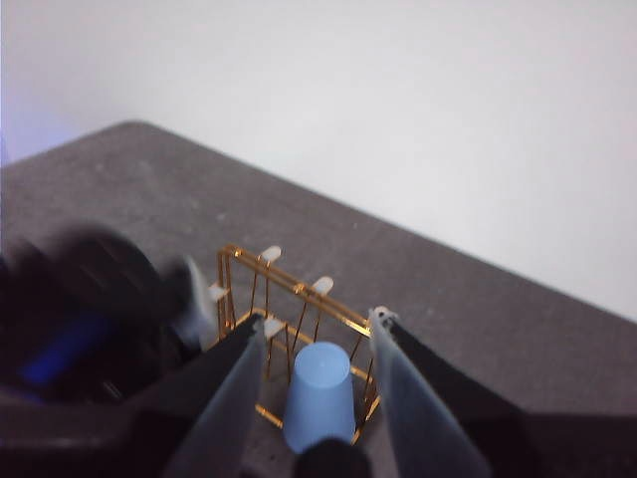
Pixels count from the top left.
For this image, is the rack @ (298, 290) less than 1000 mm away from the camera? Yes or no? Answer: Yes
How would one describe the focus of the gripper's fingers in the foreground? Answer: The gripper's fingers in the foreground appear blurred and out of focus.
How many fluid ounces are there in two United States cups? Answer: Two United States cups contain 16 fluid ounces.
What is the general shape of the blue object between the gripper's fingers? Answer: A tapered cylinder
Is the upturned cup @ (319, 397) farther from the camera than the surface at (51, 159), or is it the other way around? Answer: I think the surface at (51, 159).
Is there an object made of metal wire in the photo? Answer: Yes, there is.
